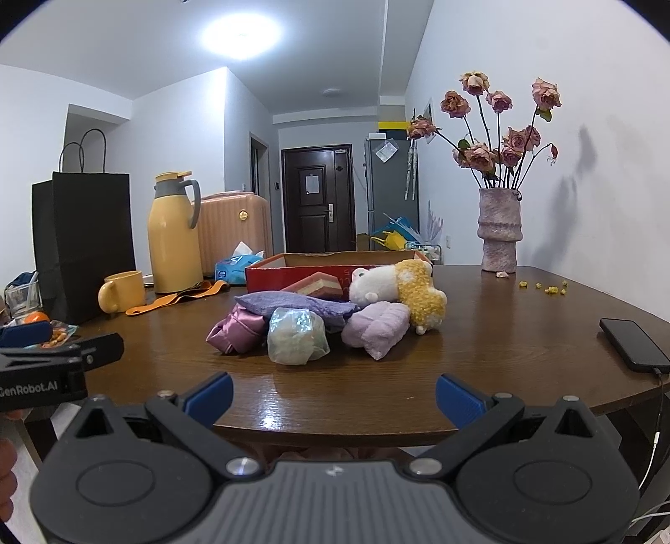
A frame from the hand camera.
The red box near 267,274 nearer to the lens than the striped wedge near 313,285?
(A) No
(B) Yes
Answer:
A
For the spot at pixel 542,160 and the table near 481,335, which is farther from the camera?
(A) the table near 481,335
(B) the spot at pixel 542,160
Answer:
B
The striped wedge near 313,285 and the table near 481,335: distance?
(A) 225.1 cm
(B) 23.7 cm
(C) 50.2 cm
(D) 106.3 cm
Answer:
B
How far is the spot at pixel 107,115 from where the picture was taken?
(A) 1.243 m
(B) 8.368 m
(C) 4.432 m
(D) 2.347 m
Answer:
D
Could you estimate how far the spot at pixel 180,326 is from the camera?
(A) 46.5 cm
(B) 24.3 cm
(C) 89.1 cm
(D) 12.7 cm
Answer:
A
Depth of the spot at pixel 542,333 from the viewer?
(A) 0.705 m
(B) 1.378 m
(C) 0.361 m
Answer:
C
